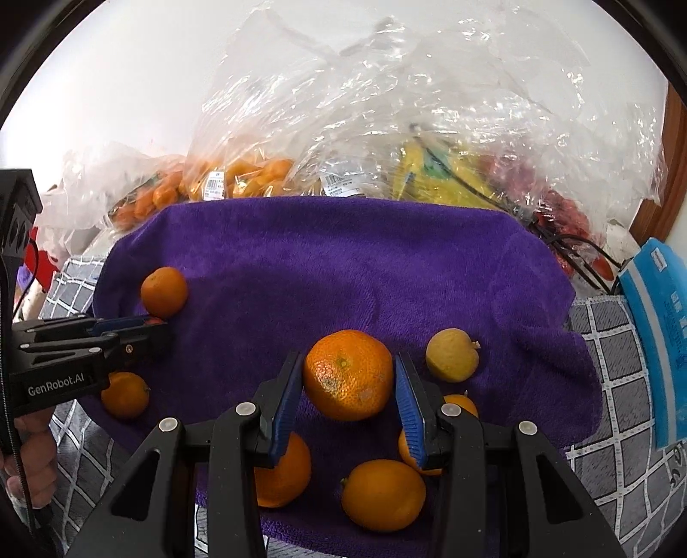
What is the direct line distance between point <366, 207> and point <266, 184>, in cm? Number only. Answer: 12.3
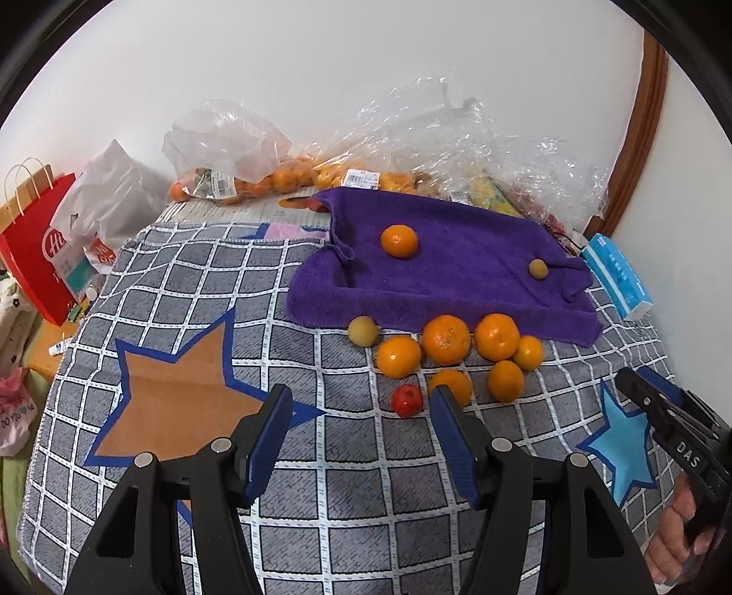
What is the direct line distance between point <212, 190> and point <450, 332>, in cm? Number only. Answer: 35.4
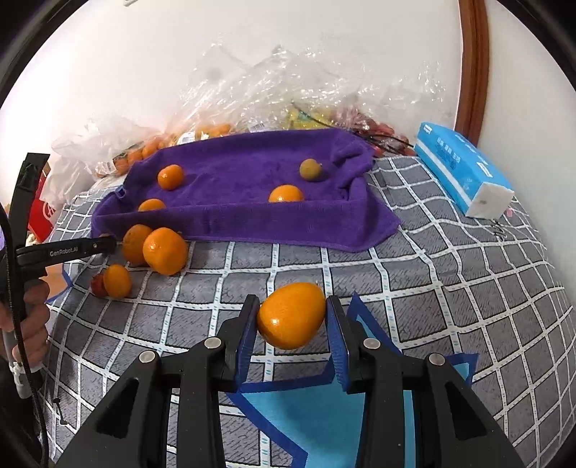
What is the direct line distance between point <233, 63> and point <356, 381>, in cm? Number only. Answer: 48.1
